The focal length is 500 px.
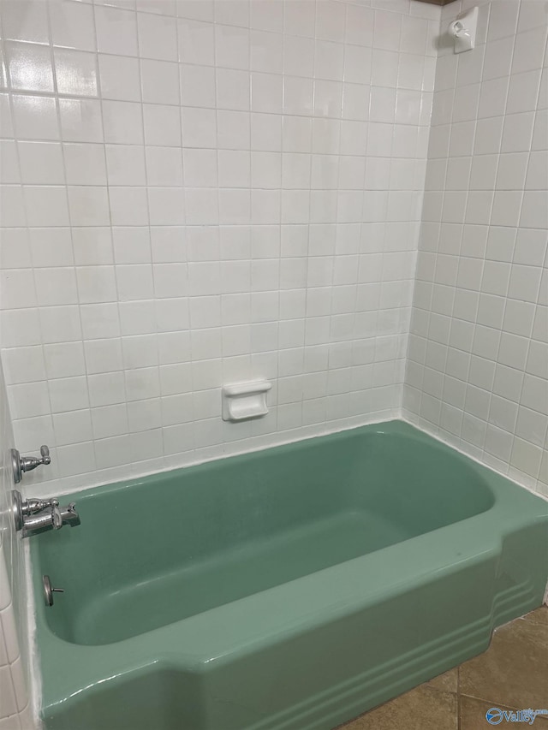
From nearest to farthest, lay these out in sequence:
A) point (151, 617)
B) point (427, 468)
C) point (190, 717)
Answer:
point (190, 717), point (151, 617), point (427, 468)

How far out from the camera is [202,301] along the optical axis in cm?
164

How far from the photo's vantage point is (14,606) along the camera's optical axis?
917 millimetres

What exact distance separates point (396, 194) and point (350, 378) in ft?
2.37

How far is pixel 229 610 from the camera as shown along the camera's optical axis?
1.16 meters

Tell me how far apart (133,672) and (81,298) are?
3.20ft

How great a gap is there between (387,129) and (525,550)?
147cm

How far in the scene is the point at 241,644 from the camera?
1075 millimetres

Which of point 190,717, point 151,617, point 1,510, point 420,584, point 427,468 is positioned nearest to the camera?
point 1,510

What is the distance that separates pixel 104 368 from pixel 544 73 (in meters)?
1.56

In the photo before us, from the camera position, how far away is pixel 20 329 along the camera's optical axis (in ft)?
4.64

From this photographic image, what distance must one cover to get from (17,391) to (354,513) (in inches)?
53.7

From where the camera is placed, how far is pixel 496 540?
4.65ft

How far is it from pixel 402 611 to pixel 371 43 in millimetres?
1741

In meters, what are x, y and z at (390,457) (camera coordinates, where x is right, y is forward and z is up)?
(0.48, 2.04, -0.38)

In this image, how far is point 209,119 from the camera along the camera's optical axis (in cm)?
148

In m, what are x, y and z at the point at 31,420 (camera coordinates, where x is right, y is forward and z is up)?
(-0.73, 1.50, -0.17)

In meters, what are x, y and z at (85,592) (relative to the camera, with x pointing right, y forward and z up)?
(-0.61, 1.61, -0.74)

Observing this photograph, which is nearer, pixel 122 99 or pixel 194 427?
pixel 122 99

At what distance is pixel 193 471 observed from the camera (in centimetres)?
175

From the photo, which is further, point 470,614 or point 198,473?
point 198,473

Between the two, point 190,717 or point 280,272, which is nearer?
point 190,717

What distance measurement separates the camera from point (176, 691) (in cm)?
107
